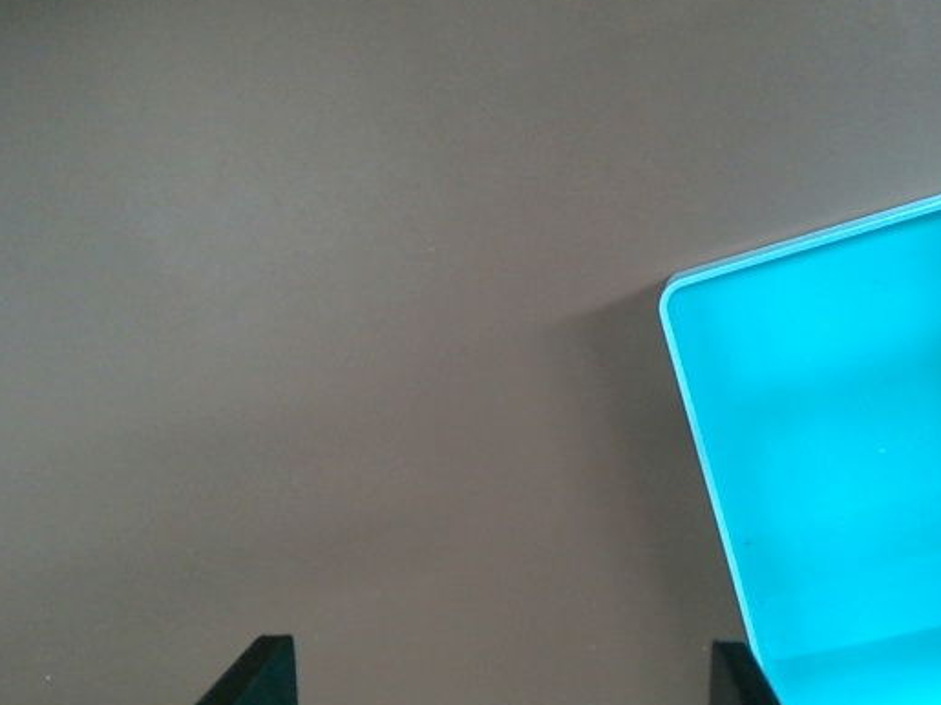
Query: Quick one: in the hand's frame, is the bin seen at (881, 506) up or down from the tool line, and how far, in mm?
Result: down 52
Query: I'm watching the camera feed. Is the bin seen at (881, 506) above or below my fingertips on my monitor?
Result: above
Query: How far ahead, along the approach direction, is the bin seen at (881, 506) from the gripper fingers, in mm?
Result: 317
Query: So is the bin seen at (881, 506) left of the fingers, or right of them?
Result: right
